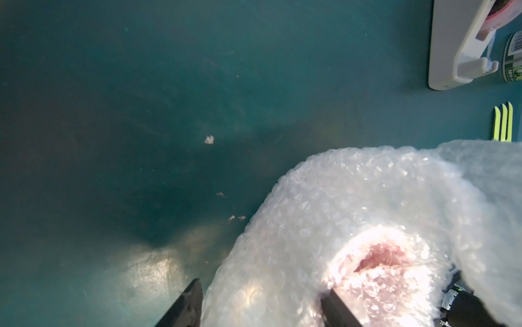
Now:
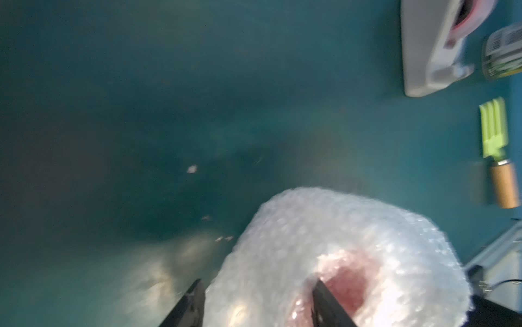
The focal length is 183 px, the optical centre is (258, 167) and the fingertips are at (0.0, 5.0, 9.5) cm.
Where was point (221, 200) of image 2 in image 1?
[237, 177]
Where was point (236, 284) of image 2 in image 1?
[250, 265]
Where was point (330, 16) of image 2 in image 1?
out of view
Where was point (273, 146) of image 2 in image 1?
[293, 125]
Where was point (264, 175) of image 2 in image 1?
[281, 155]
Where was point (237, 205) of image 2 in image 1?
[252, 183]
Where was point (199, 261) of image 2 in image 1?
[209, 240]
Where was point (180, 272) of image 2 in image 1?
[189, 250]
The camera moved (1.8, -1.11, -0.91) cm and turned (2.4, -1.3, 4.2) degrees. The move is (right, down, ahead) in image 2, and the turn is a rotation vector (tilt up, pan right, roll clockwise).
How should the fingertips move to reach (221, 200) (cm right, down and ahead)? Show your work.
In image 1: (237, 177)
Lens distortion: small
Without the rotation = (237, 177) rotated by (-2.4, 1.3, -4.2) degrees = (242, 186)
Disparity in x = 242 − 221 = 21 px
Pixels from centre = 242 − 258 = -16 px
Depth = (focal length × move right − pixels from centre × move ahead) ÷ disparity = (183 × 1.8 − (-16) × (-0.91)) ÷ 21 = (329.4 − 14.56) ÷ 21 = 314.84 ÷ 21 = 15.0 cm
Right of the camera ≈ -3.1 cm
Down from the camera ≈ 2.5 cm
From the fingertips = (right, down, depth) − fingertips = (-3.1, 2.5, 15.0) − (0.0, 5.0, 9.5) = (-3.1, -2.5, 5.5) cm
Is that point where the fingertips would close? no
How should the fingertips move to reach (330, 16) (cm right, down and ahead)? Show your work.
In image 1: out of view, so can't triangulate
Depth ≈ 17.8 cm
Right of the camera ≈ 7.0 cm
Down from the camera ≈ -13.8 cm
From the fingertips = (right, down, depth) − fingertips = (7.0, -13.8, 17.8) − (0.0, 5.0, 9.5) = (7.0, -18.8, 8.3) cm
Is that point where the fingertips would close? no
